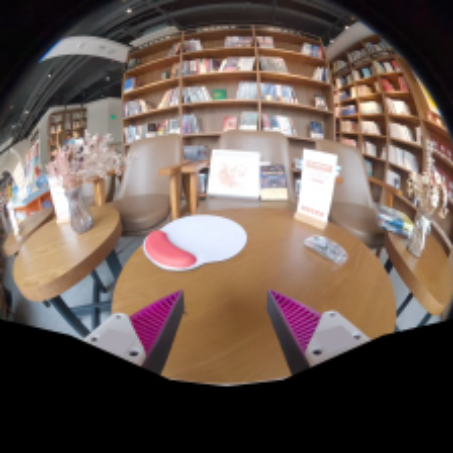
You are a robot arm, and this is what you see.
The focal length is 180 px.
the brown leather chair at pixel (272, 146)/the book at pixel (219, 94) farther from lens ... the book
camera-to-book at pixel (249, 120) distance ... 167.5 centimeters
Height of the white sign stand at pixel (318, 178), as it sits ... 20.5 centimeters
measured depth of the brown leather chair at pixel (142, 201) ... 99.3 centimeters
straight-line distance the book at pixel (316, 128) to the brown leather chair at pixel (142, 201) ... 199.5 centimeters
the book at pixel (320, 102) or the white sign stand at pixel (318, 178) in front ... the white sign stand
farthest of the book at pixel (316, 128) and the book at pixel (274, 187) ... the book at pixel (316, 128)
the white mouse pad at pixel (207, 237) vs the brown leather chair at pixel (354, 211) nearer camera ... the white mouse pad
